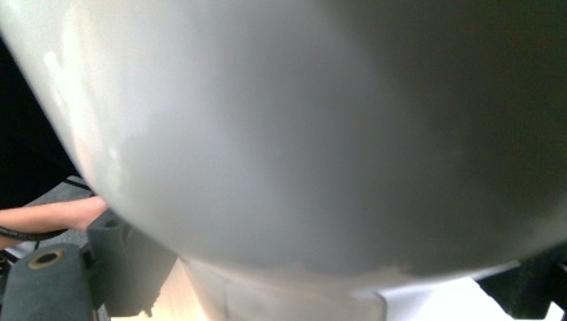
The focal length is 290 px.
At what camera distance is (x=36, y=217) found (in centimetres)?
43.3

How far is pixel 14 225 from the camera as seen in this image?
42.2 centimetres

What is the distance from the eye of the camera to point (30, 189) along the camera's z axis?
1.320 m

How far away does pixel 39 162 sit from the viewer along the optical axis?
1319 mm

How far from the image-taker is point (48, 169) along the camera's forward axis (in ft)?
4.521

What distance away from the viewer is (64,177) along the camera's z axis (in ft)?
4.809

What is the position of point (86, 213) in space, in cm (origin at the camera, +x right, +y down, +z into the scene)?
(-30.7, 8.1, 45.1)

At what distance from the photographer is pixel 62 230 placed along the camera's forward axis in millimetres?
453

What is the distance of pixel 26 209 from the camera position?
438 mm

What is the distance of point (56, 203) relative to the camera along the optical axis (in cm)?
45.2
